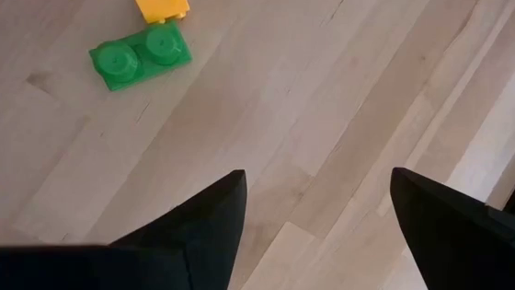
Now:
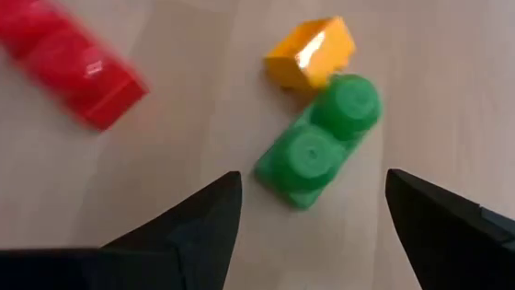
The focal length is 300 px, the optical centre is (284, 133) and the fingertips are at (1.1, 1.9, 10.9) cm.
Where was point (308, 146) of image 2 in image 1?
[114, 55]
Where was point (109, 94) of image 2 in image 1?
out of view
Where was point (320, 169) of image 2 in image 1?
[116, 70]
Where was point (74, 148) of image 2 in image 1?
out of view
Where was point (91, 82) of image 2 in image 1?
out of view
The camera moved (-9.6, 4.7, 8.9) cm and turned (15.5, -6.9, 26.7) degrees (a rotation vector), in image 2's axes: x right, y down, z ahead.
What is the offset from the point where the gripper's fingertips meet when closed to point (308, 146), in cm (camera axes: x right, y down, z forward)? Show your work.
Same point in image 1: (114, 55)
Lens distortion: small
Corrected for the turn = (114, 55) rotated by (-15.5, 6.9, -26.7) degrees = (160, 208)
Shift in x = 160 - 308 = -148 px
Pixels from centre = 160 - 284 = -124 px
Depth = (focal length * move right - pixels from centre * move ahead) / shift = (300 * (-9.6) - (-124) * 8.9) / (-148) = (-2880 - (-1103.6)) / (-148) = -1776.4 / (-148) = 12.0 cm
Right of the camera = (x - centre x) * depth / focal length = (308 - 284) * 12.0 / 300 = 1.0 cm
Down from the camera = (y - centre y) * depth / focal length = (146 - 133) * 12.0 / 300 = 0.5 cm
From the fingertips = (right, down, depth) - fingertips = (1.0, 0.5, 12.0) - (1.1, 1.9, 10.9) = (-0.1, -1.4, 1.1) cm
Between the fingers? maybe
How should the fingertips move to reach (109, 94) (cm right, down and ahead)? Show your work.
Same point in image 1: out of view, so can't triangulate
Depth ≈ 13.1 cm
Right of the camera = (x - centre x) * depth / focal length = (109 - 284) * 13.1 / 300 = -7.6 cm
Down from the camera = (y - centre y) * depth / focal length = (94 - 133) * 13.1 / 300 = -1.7 cm
From the fingertips = (right, down, depth) - fingertips = (-7.6, -1.7, 13.1) - (1.1, 1.9, 10.9) = (-8.7, -3.6, 2.2) cm
Between the fingers? no
